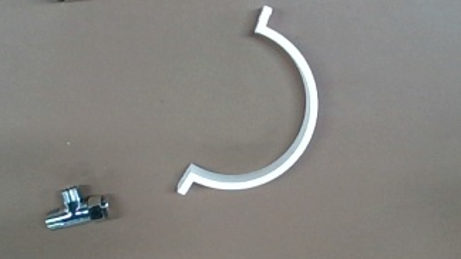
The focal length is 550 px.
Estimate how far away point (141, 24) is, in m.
0.528
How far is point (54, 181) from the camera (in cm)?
54.2
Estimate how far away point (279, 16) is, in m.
0.529
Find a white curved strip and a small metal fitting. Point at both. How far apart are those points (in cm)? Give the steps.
White curved strip: pixel (221, 181), depth ~ 53.3 cm
Small metal fitting: pixel (76, 209), depth ~ 53.1 cm
Difference across the image ~ 14.2 cm
Depth difference = 53.3 - 53.1 = 0.2 cm
Distance = sqrt(difference across the image**2 + depth difference**2) = sqrt(14.2**2 + 0.2**2) = 14.2 cm
